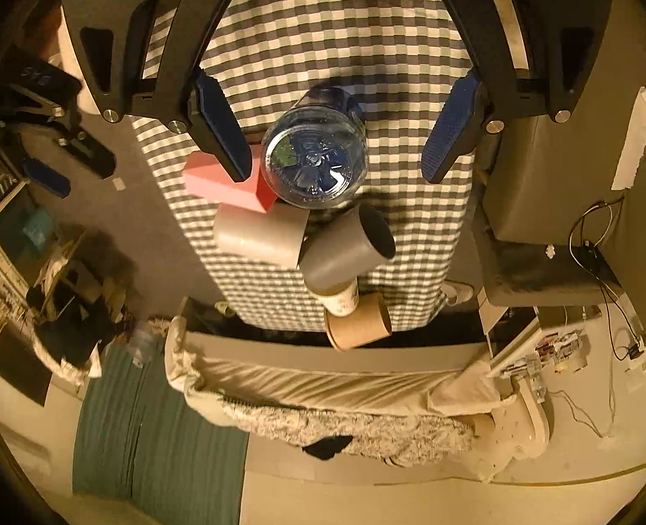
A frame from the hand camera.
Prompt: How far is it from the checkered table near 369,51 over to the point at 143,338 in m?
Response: 2.799

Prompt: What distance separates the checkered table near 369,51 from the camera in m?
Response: 0.167

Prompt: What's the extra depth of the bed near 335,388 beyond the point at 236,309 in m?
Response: 0.623

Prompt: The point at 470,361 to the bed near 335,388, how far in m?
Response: 0.693

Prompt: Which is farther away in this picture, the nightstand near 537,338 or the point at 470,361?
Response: point at 470,361

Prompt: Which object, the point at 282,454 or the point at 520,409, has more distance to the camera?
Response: point at 282,454

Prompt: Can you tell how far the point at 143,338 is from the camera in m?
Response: 2.051

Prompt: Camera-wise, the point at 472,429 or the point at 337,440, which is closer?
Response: point at 472,429

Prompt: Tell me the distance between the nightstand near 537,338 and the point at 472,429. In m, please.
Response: 0.901

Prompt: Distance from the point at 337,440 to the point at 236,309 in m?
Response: 1.441

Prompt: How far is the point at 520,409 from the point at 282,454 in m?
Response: 2.223

